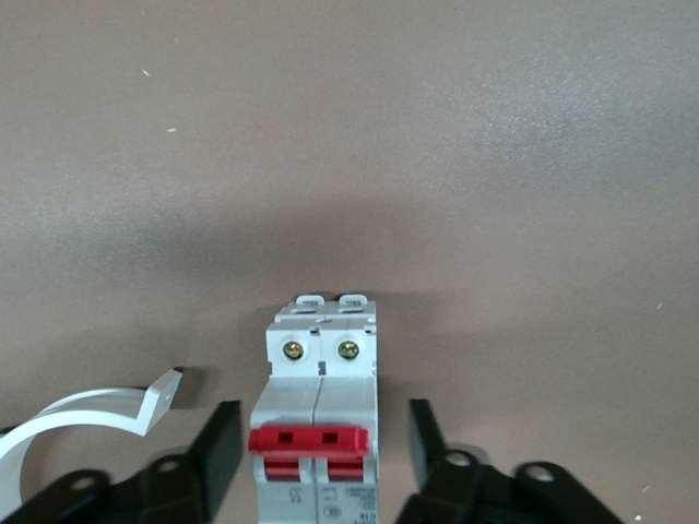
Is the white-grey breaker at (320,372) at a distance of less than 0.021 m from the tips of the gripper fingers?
No.
